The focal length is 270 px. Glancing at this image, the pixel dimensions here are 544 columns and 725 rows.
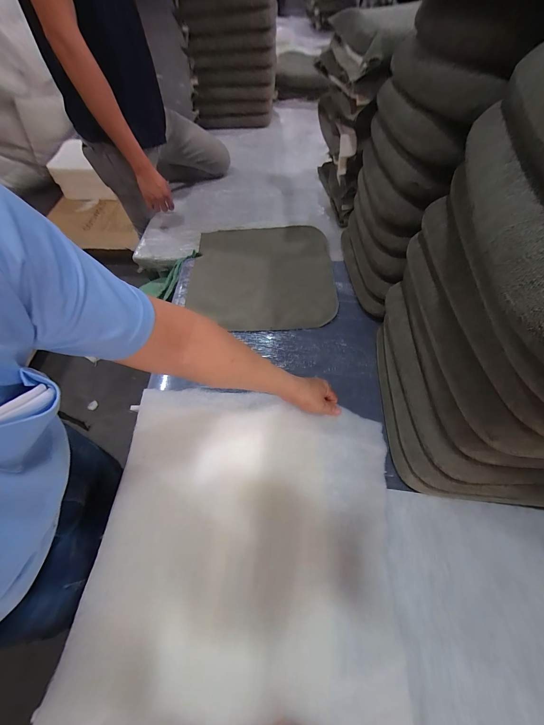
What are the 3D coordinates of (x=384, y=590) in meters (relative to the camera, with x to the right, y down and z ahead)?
(0.191, 0.386, 0.451)

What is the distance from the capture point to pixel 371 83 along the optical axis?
0.700 meters

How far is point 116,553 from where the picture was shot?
1.472 ft

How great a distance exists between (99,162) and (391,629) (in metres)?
1.435

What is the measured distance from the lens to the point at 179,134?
1.112 m

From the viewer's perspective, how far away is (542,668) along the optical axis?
42.2 centimetres

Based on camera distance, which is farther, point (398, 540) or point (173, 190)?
point (173, 190)

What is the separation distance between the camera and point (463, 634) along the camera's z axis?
440 millimetres

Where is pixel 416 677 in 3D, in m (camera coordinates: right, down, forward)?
(0.222, 0.486, 0.411)

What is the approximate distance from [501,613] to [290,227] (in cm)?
114.9

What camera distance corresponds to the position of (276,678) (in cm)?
36.5

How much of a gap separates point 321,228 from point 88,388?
136.7cm

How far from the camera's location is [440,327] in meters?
0.429

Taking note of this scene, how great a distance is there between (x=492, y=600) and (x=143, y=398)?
0.760 metres

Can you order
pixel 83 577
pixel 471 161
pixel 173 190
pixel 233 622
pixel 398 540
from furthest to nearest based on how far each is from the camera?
pixel 173 190
pixel 398 540
pixel 83 577
pixel 233 622
pixel 471 161

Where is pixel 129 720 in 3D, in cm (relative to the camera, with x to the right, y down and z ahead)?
(-19.0, 47.9, 35.6)

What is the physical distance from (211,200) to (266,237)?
392 mm

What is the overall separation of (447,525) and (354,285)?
0.658 metres

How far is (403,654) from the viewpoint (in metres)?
0.418

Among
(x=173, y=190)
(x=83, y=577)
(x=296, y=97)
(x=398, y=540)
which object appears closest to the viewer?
(x=83, y=577)

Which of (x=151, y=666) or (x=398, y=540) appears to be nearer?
(x=151, y=666)

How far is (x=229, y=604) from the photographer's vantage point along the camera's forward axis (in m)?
0.408
